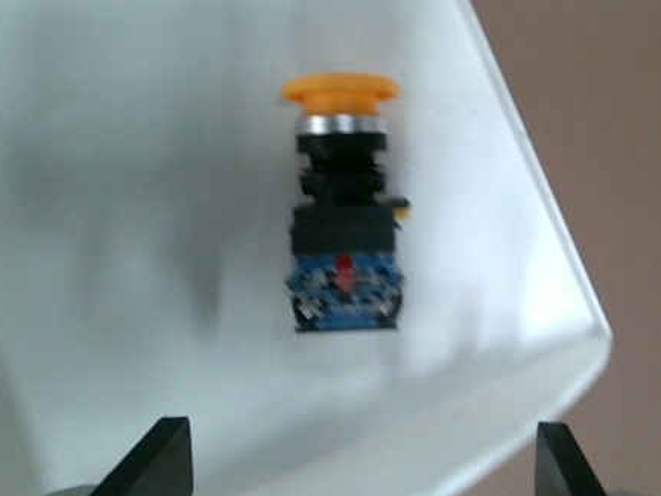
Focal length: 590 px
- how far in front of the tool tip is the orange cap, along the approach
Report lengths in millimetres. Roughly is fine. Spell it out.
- thirty-three millimetres
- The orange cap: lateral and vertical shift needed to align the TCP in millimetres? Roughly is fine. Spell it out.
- thirteen millimetres to the left; ninety-seven millimetres up
